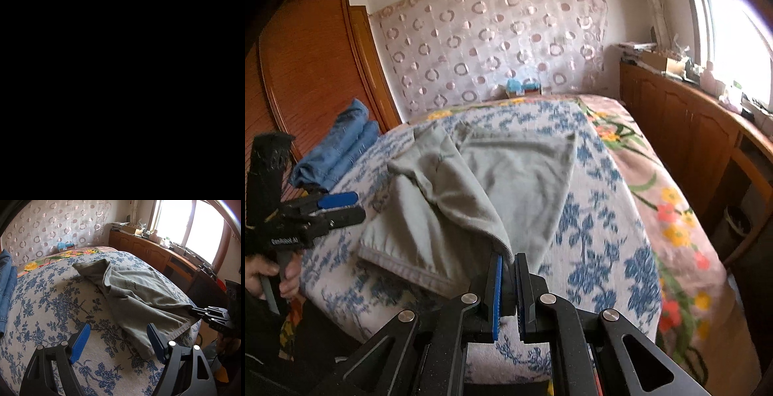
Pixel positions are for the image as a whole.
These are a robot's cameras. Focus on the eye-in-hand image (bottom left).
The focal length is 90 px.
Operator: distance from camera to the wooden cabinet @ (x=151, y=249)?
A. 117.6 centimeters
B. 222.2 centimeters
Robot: A.
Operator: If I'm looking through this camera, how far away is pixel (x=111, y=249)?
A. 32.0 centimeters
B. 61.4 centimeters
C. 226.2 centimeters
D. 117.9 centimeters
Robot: D.
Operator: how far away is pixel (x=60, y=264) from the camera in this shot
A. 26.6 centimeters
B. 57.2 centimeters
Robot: A.
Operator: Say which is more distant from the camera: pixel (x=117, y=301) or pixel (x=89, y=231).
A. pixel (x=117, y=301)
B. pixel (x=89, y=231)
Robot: B.
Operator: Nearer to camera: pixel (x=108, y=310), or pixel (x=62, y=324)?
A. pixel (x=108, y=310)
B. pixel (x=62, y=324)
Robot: B.
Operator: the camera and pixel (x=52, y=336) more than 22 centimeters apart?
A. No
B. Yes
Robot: A.
